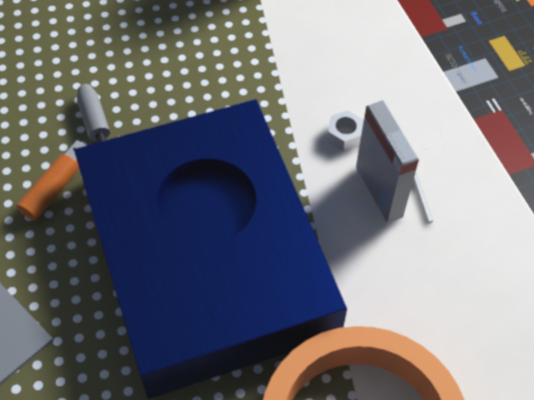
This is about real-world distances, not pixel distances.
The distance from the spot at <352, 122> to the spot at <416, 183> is 2.0in.
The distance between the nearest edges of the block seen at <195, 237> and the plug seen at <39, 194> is 0.2in.
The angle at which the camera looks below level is 59°.
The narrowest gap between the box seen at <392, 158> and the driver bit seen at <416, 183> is 0.5in.
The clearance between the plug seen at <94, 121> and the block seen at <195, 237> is 0.5in.
